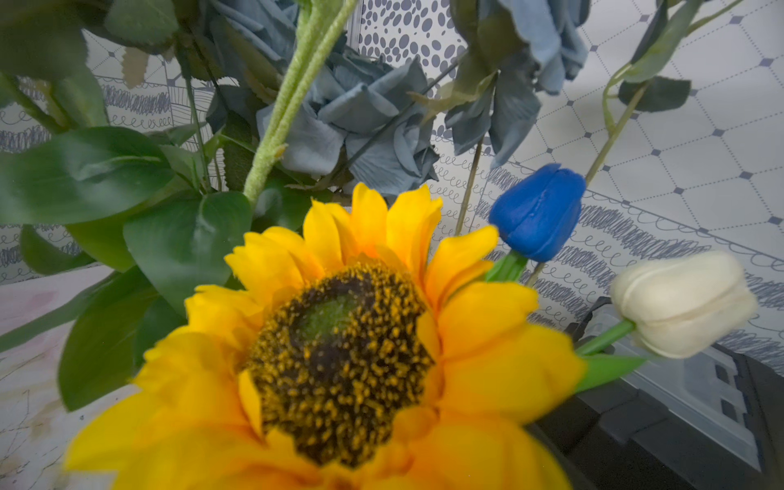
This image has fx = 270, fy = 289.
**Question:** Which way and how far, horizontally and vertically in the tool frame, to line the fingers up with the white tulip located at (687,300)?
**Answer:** It's 11.0 cm to the right and 2.4 cm up.

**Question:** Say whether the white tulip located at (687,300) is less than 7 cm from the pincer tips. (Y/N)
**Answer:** N

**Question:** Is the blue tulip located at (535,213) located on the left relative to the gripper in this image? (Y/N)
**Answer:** N

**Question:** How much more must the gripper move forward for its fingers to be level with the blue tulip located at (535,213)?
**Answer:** That'd be 4.9 cm.

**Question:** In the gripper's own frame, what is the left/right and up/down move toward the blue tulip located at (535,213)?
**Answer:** The sideways and vertical offset from the gripper's axis to the blue tulip located at (535,213) is 6.3 cm to the right and 4.4 cm up.

